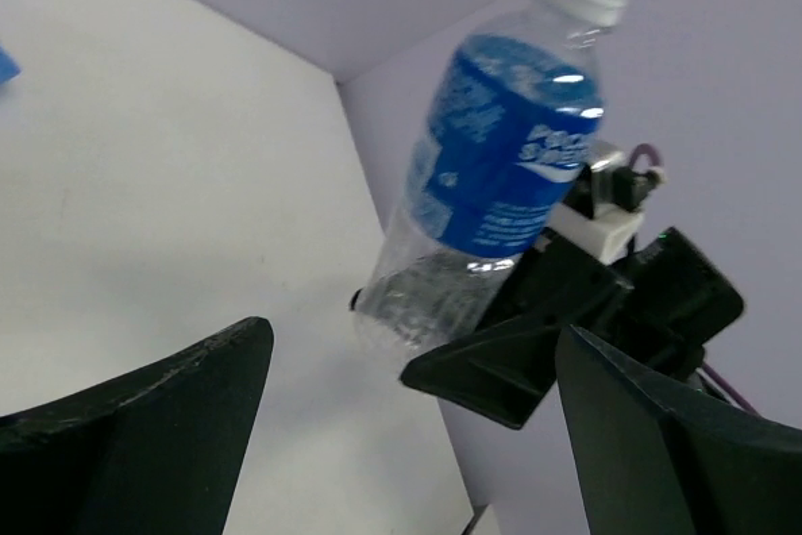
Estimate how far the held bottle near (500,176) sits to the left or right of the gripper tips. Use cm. Right by 3.0 cm
